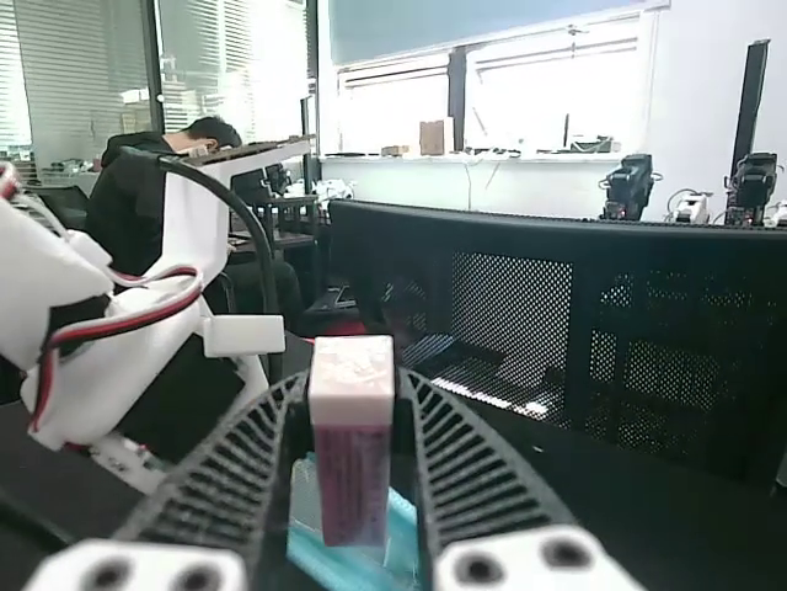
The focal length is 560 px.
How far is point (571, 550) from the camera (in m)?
0.076
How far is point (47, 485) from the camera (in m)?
0.428
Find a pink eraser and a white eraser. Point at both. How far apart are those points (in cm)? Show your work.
Pink eraser: at (357, 486), depth ≈ 12.3 cm
White eraser: at (362, 405), depth ≈ 11.2 cm
Offset across the image ≈ 2.0 cm
Depth offset = 12.3 − 11.2 = 1.1 cm
Total distance = √(offset across the image² + depth offset²) = √(2.0² + 1.1²) = 2.3 cm
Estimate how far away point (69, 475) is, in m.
0.440
